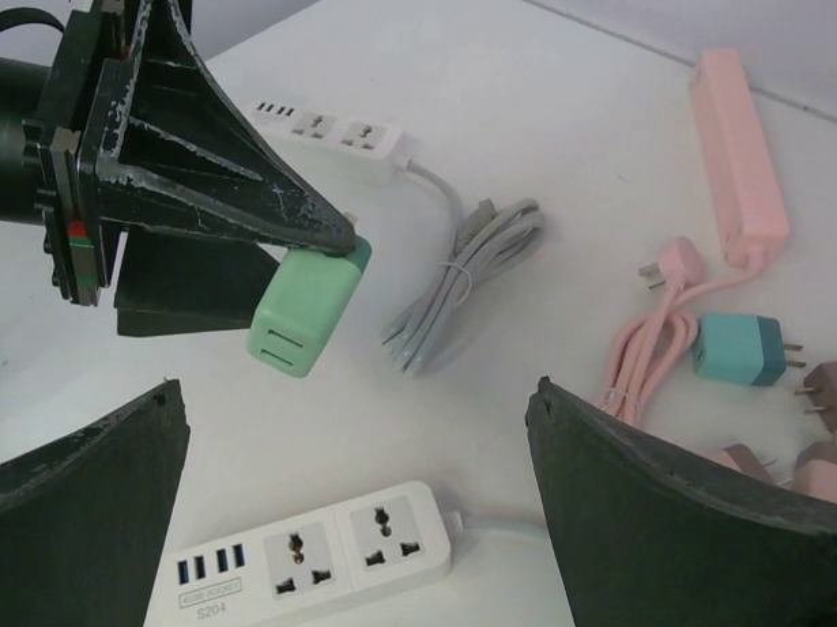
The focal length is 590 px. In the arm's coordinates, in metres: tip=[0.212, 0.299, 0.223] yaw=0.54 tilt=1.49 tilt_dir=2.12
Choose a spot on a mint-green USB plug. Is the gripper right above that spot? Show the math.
Mint-green USB plug: pixel (313, 286)
Where the gripper would land: (403, 564)
Error right in the image ≈ -0.017 m
Error up in the image ≈ 0.049 m
Image right, in the arm's axes = (cos(yaw), sin(yaw)) = (cos(0.54), sin(0.54)) = (0.858, 0.514)
Image up, in the arm's axes = (-sin(yaw), cos(yaw)) = (-0.514, 0.858)
Move = error right × image right + error up × image up = -0.017 × (0.858, 0.514) + 0.049 × (-0.514, 0.858) = (-0.040, 0.033) m
Target = tip + move = (0.212, 0.299) + (-0.040, 0.033) = (0.172, 0.332) m
Length of the move = √((-0.040)² + 0.033²) = 0.052 m
Lined up (within 0.02 m)? 0.052 ≥ 0.02, so no
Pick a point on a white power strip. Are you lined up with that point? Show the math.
White power strip: pixel (357, 551)
Where the gripper would land: (403, 564)
Error right in the image ≈ -0.025 m
Error up in the image ≈ 0.007 m
Image right, in the arm's axes = (cos(yaw), sin(yaw)) = (cos(0.54), sin(0.54)) = (0.858, 0.514)
Image up, in the arm's axes = (-sin(yaw), cos(yaw)) = (-0.514, 0.858)
Move = error right × image right + error up × image up = -0.025 × (0.858, 0.514) + 0.007 × (-0.514, 0.858) = (-0.025, -0.007) m
Target = tip + move = (0.212, 0.299) + (-0.025, -0.007) = (0.187, 0.292) m
Length of the move = √((-0.025)² + (-0.007)²) = 0.026 m
Lined up (within 0.02 m)? 0.026 ≥ 0.02, so no
